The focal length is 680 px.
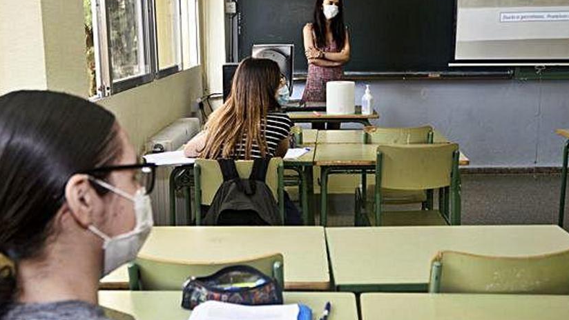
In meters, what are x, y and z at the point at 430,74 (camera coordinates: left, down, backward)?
(-1.38, -0.80, -6.37)

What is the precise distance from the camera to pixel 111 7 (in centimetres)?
361

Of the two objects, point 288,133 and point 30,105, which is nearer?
point 30,105

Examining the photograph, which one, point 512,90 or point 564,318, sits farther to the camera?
point 512,90

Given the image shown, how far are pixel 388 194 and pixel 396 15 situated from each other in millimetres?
2898

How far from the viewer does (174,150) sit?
4.22 meters

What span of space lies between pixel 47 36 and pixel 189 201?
5.01 feet

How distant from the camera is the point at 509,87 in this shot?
647 cm

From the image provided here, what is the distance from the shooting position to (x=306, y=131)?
4.52 meters

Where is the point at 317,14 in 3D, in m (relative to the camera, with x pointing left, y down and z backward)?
(-0.27, -1.21, -5.62)

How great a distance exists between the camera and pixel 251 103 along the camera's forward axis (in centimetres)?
315

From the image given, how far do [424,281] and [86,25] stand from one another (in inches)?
86.4

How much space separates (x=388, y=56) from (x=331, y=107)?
5.37ft

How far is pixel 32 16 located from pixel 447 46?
4768 millimetres

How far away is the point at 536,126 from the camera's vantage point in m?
6.57

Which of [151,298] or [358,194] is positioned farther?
[358,194]

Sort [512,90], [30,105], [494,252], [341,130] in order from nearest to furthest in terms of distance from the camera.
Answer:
[30,105], [494,252], [341,130], [512,90]

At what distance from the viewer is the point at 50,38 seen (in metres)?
2.37

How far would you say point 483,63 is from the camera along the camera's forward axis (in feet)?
20.9

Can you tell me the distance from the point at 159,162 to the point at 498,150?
4.28 m

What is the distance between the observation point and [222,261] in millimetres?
1808

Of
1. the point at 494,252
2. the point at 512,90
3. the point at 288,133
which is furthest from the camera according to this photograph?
the point at 512,90

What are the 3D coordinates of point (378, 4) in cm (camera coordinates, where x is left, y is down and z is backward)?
(-87, -145, -631)
